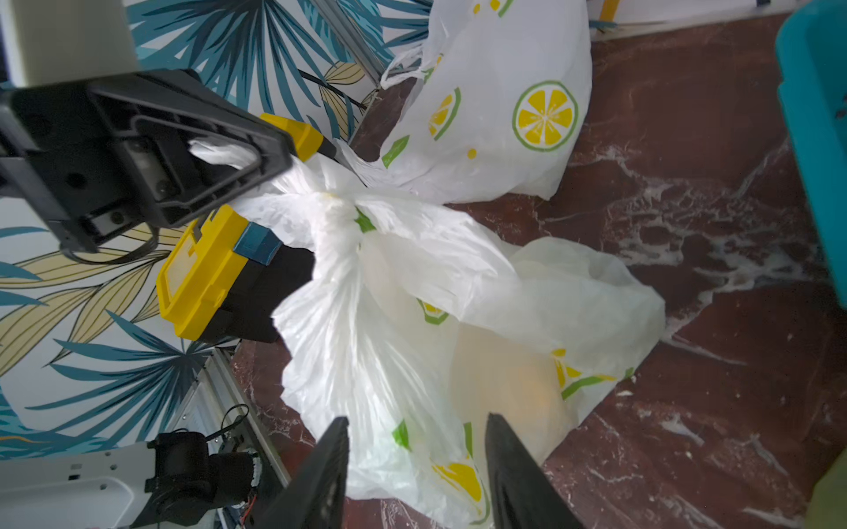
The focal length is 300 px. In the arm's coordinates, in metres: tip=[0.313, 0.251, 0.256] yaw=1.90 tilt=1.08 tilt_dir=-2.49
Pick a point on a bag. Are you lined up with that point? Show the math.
Bag: pixel (384, 331)
Where the gripper would land, going straight down: (551, 441)
Error right in the picture ~ -0.022 m
Error up in the picture ~ 0.036 m
Picture right, in the arm's axes = (cos(yaw), sin(yaw)) = (cos(1.90), sin(1.90)) = (-0.323, 0.946)
Picture up, in the arm's axes = (-sin(yaw), cos(yaw)) = (-0.946, -0.323)
Move = error right * picture right + error up * picture up = -0.022 * (-0.323, 0.946) + 0.036 * (-0.946, -0.323) = (-0.027, -0.032) m
New position = tip + move = (0.313, 0.251) + (-0.027, -0.032) = (0.286, 0.219) m
Distance to move = sqrt((-0.027)**2 + (-0.032)**2) = 0.042 m
Lined up (within 0.02 m)? 0.042 >= 0.02, so no
